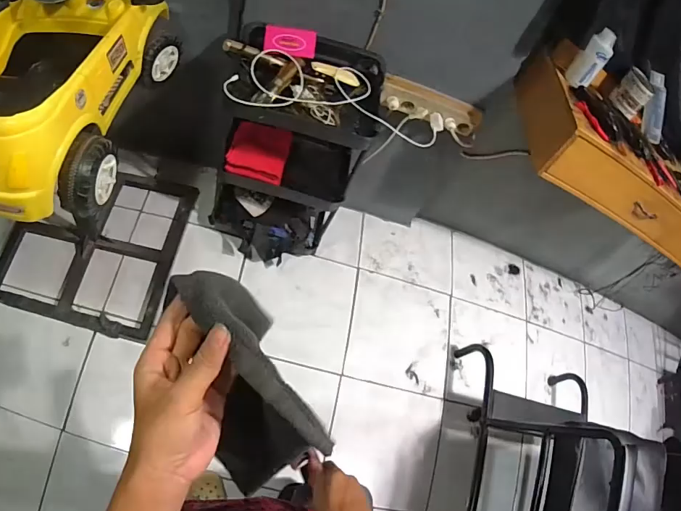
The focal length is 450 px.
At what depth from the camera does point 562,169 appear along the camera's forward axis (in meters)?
0.961

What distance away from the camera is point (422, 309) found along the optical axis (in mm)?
1584

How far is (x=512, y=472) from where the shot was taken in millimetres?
1418

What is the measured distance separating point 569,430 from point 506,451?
647 millimetres

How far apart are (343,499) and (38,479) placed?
1040mm

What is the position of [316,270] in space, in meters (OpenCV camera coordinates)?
(-0.080, 0.050, 1.497)

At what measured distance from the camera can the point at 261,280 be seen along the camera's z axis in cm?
144.1

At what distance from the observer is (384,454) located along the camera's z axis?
1.315m

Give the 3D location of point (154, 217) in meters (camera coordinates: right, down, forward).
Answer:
(-0.620, -0.136, 1.410)

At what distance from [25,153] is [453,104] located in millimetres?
1051

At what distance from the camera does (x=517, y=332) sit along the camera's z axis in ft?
5.531

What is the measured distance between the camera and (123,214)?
139.3cm

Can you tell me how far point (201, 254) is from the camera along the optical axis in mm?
1400

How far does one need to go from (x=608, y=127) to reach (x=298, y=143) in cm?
85.5

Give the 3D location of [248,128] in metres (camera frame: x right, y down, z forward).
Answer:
(-0.247, -0.366, 1.221)

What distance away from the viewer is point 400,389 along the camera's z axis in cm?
140.3
